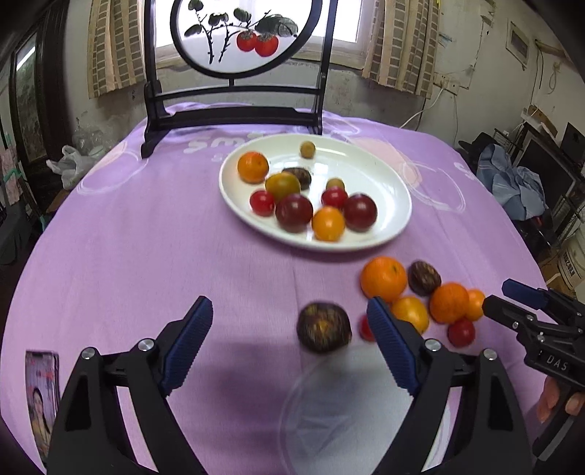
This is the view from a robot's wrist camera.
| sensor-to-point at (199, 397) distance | 13.3 centimeters |
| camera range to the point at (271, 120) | 40.1 centimeters |
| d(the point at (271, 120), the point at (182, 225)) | 28.5 centimeters |
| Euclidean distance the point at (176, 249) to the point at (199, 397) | 15.2 centimeters |
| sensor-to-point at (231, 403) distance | 13.5 centimeters |
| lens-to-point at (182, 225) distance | 24.4 centimeters |
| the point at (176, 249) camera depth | 22.1 centimeters |
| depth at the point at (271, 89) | 34.9 centimeters |
